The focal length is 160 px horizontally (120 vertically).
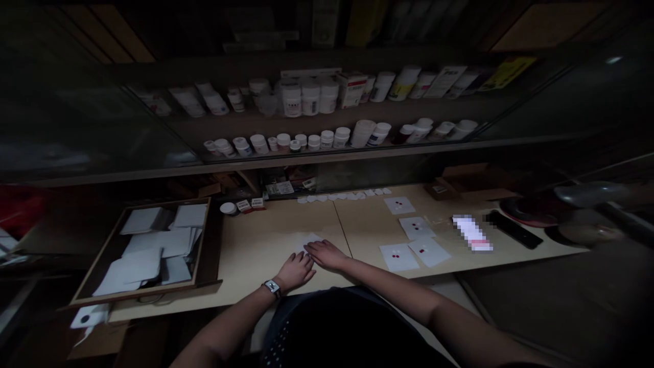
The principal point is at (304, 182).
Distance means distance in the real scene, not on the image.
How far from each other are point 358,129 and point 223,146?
13.64 inches

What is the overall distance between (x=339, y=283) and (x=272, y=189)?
0.763m

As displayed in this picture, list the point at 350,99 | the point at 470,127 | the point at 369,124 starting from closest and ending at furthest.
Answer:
the point at 350,99, the point at 369,124, the point at 470,127

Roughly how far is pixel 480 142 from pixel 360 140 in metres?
0.337

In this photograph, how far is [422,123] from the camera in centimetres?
41.9

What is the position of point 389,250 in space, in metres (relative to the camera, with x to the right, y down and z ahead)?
(0.296, 0.312, 0.563)

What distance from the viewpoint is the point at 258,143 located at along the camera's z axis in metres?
0.415

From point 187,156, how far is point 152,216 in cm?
36.8

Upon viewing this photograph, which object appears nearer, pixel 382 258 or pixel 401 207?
pixel 382 258

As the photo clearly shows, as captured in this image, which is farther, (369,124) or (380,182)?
(380,182)

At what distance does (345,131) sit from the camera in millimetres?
414

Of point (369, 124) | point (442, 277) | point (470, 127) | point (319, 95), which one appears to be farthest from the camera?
point (442, 277)

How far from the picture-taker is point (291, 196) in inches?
27.17

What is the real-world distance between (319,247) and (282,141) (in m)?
0.436

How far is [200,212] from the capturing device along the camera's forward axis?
0.585 metres

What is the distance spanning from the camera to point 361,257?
0.551 m

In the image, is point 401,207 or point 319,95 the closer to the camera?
point 319,95

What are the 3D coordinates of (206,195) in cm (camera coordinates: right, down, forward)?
(-42.2, 7.2, 69.8)

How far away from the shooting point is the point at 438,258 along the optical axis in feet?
1.793

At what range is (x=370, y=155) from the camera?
0.449 metres

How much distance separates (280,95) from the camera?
1.075ft

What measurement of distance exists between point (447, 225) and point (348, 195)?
39.3 cm

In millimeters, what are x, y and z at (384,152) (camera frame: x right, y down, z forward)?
(222, -111, 449)
